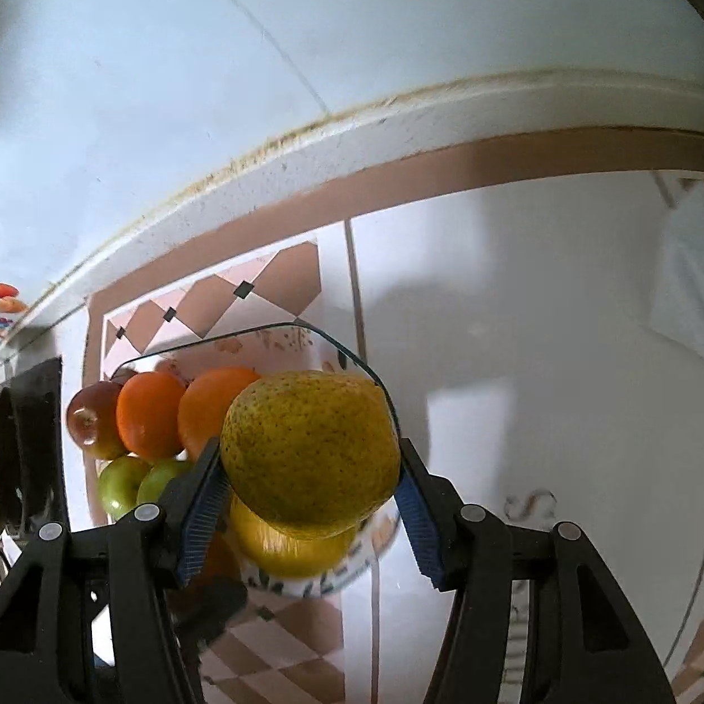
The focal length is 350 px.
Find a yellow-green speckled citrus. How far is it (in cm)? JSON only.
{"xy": [309, 444], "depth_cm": 8.3}
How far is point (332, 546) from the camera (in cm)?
12.3
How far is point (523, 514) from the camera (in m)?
0.140
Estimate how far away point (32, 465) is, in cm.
36.6
